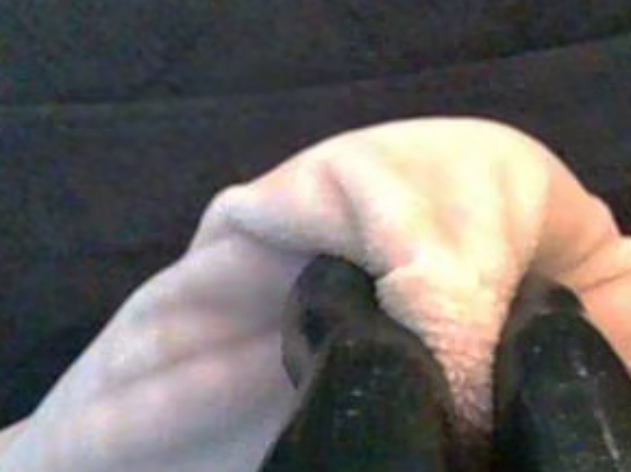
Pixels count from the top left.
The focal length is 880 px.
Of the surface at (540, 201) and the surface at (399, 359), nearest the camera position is the surface at (399, 359).
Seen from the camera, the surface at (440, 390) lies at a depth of 7.0 cm.
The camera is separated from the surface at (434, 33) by 19.0 cm.
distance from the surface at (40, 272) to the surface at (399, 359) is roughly 16.7 cm
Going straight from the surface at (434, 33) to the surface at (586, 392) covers 13.6 cm.
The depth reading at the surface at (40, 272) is 21.9 cm.
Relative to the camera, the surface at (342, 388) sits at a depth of 6.7 cm.
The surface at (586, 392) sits 6.6 cm from the camera.
